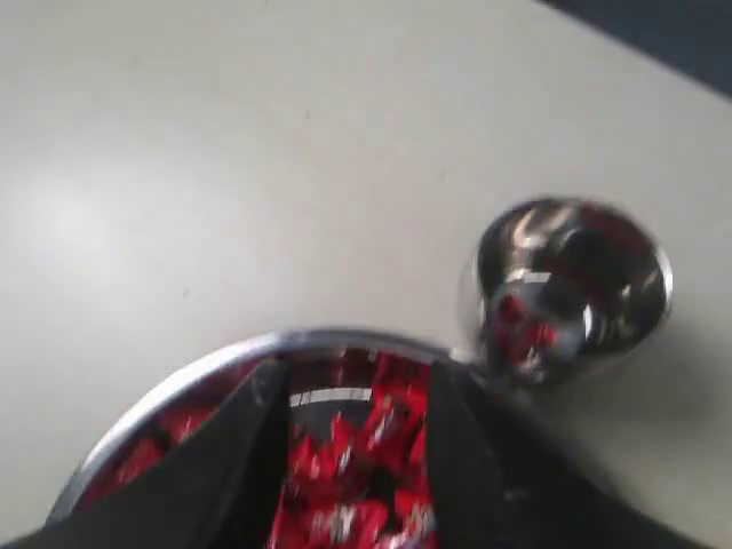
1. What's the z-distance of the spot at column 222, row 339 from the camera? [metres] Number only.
0.278
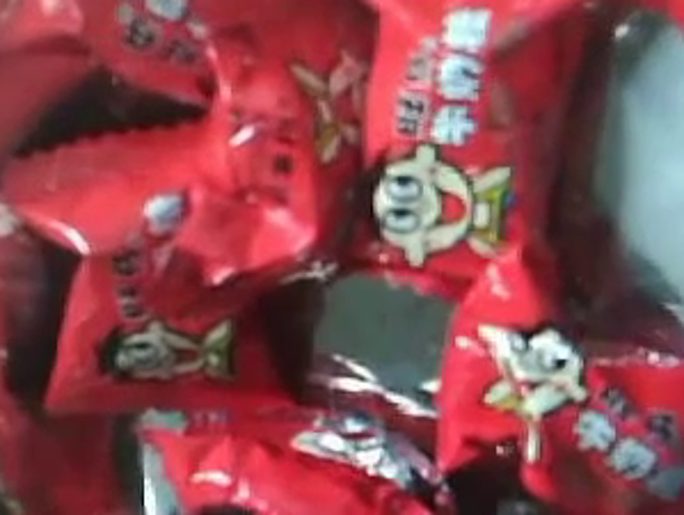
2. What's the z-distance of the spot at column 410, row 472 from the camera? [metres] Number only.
0.120
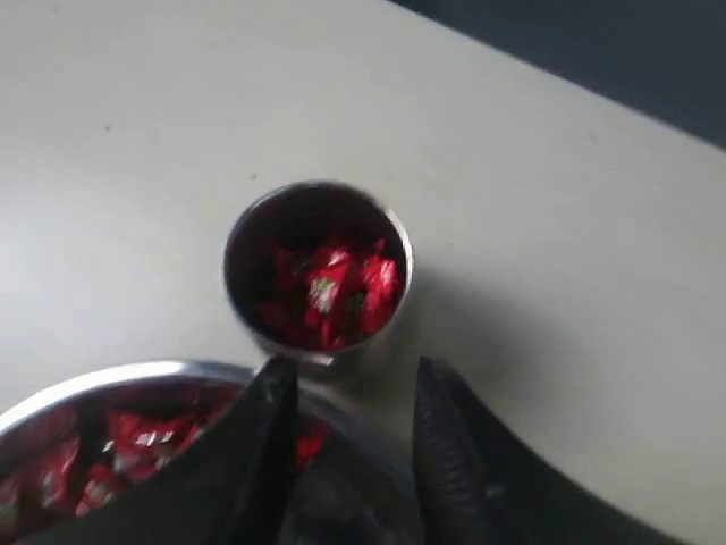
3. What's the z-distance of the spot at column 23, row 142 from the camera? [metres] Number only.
0.304
